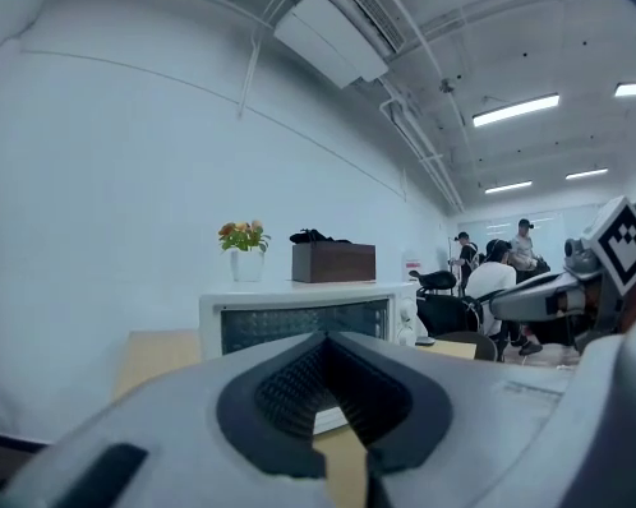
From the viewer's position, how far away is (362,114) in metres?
2.192

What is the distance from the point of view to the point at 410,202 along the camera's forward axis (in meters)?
2.992

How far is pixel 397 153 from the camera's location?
2.881 meters

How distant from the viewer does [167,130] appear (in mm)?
771

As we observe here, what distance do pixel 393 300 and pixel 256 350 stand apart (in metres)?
0.358

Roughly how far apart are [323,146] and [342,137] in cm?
39.7

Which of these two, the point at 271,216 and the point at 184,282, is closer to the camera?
the point at 184,282

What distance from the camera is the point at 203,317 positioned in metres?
0.238

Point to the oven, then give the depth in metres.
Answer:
(303, 318), 0.325 metres

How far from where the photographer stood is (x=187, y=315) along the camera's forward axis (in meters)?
0.835

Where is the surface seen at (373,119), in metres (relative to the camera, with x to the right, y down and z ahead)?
(0.822, -1.989, 2.398)

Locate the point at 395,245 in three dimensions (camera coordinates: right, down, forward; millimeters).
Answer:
(1027, -104, 2449)

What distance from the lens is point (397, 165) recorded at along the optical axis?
9.182 feet

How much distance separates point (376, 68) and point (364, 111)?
96.9cm

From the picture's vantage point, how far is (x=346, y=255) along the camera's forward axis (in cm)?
47.7

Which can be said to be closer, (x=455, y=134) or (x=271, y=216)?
(x=271, y=216)

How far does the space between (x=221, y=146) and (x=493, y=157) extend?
568.6 cm

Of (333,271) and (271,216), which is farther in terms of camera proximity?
(271,216)
